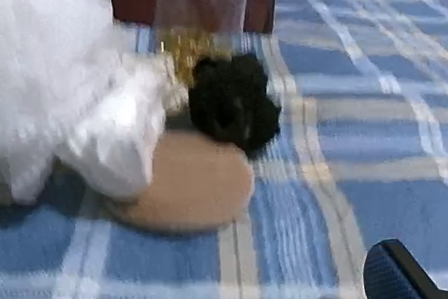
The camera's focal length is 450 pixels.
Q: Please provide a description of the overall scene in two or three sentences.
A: A blue, white and beige checked covering lies beneath several objects, including a flat, tan, rounded item and a fluffy black item beside it. A crumpled white item occupies the left side, while something gold and a dark reddish-brown object are partly visible at the top. A dark, ridged tip, probably part of the gripper, extends into the lower right corner.
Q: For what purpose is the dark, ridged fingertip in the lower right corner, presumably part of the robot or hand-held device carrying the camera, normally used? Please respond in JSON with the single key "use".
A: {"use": "gripping objects"}
Q: What width must the gripper clear to close on the black pompom @ (233, 102)? I need it in mm.
A: 36
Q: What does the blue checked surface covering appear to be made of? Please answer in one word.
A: Fabric
